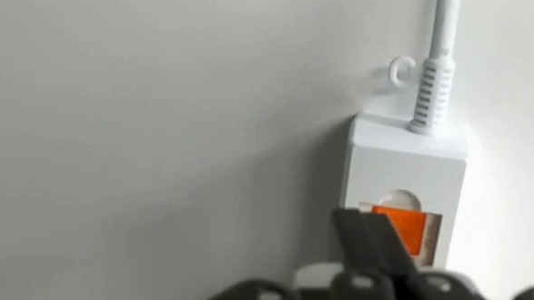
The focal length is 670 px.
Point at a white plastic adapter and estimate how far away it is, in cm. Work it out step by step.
Pixel: (403, 164)
Endpoints: (343, 182), (460, 199)
Size in pixels = √((460 − 343)² + (199 − 182)²) = 118 px
Actual size ≈ 4.8 cm
Depth = focal length × actual size ÷ size in pixels = 670 × 4.8 ÷ 118 = 27.3 cm
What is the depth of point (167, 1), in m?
0.307
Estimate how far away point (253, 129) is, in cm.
32.1
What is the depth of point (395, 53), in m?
0.292
